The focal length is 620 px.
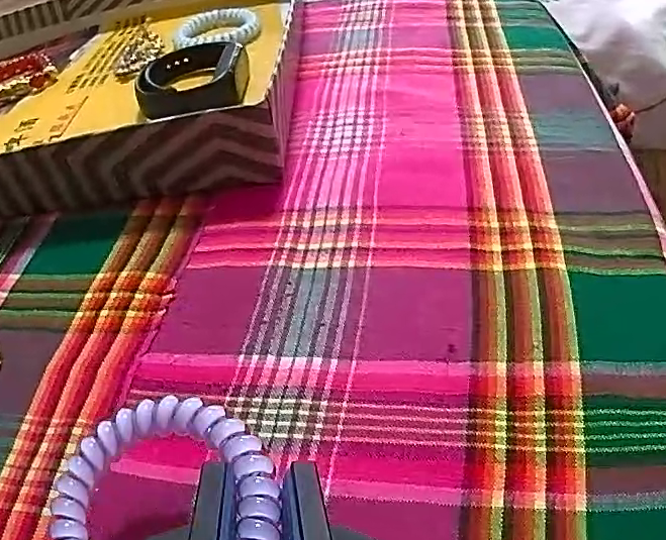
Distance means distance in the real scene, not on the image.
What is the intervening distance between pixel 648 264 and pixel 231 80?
0.19 metres

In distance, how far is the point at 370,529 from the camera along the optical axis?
0.14 m

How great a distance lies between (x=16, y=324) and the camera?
200mm

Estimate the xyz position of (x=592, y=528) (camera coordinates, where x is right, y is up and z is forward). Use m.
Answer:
(0.063, -0.058, 0.128)

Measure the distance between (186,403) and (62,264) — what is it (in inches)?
4.56

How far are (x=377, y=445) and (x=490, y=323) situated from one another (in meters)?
0.05

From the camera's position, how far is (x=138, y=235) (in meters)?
0.23

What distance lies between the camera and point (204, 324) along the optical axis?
189mm

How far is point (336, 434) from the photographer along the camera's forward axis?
0.512 feet

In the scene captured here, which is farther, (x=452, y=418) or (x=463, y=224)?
(x=463, y=224)

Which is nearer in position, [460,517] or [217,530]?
[217,530]

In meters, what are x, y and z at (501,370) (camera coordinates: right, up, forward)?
(0.047, -0.027, 0.165)

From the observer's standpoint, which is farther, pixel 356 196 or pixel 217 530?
pixel 356 196

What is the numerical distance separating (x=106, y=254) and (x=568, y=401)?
0.17m

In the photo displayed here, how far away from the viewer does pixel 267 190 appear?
23.8cm

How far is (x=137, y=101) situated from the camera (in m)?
0.28

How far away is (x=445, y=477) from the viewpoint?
144mm
